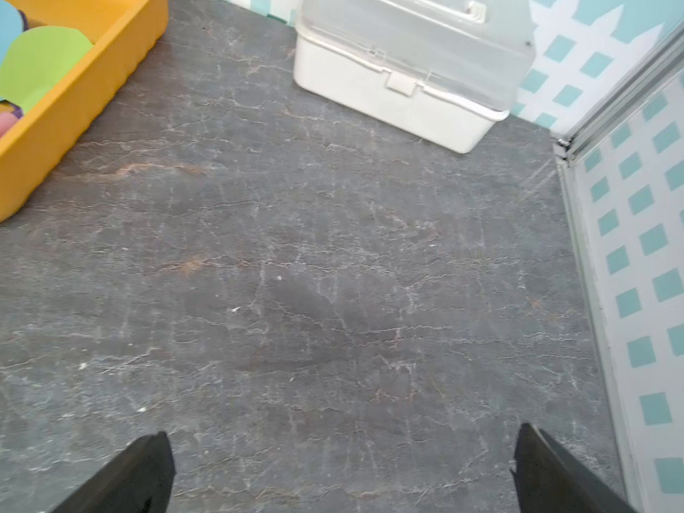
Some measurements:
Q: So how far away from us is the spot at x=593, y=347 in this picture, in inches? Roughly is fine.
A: 16 inches
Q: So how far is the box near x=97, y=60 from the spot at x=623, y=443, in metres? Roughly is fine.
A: 0.62 metres
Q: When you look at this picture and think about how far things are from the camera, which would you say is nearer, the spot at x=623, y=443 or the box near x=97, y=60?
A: The box near x=97, y=60
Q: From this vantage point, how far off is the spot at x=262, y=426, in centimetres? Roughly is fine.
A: 27 centimetres
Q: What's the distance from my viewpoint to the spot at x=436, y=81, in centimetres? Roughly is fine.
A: 41 centimetres
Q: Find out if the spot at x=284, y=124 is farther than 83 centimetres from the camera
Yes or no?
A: No
